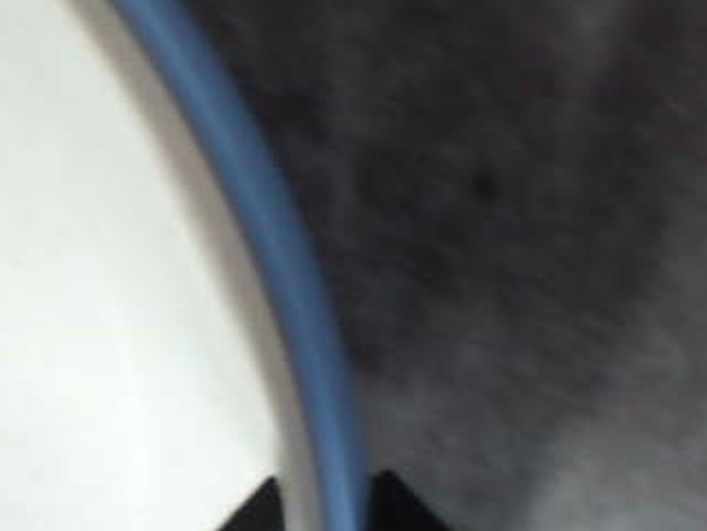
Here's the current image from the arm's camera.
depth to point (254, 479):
0.142 meters
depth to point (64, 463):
0.157 meters
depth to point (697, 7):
0.107 meters
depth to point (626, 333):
0.123 meters
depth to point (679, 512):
0.128 meters
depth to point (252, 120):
0.136 meters
